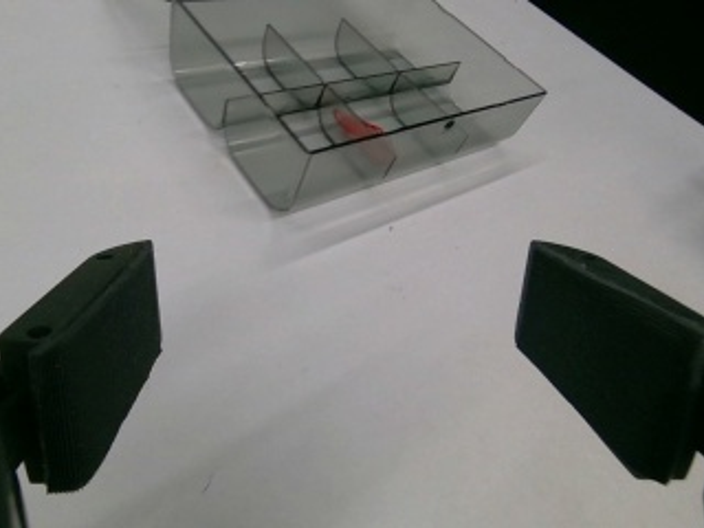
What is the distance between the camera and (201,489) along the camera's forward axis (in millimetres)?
144

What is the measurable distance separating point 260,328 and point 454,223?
4.93 inches

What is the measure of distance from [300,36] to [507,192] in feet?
0.539

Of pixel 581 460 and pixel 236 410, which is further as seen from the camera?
pixel 581 460

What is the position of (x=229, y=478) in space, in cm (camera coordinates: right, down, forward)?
(-3.9, 6.9, 14.9)

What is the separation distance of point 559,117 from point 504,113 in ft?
0.424

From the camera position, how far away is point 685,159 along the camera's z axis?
16.13 inches

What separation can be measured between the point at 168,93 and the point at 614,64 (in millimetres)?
448

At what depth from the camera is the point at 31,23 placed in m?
0.247

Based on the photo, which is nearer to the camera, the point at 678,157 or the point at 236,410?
the point at 236,410

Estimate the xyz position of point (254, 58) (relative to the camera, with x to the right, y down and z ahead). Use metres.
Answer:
(-0.061, -0.127, 0.288)

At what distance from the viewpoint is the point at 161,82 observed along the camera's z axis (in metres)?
0.252

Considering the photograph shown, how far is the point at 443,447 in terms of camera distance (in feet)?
0.596

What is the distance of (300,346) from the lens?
0.608 ft

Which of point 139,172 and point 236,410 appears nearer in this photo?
point 236,410

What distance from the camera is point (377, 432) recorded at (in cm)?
17.6

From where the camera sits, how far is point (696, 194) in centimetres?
37.7

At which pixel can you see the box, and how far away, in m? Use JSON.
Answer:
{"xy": [353, 93], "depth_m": 0.277}
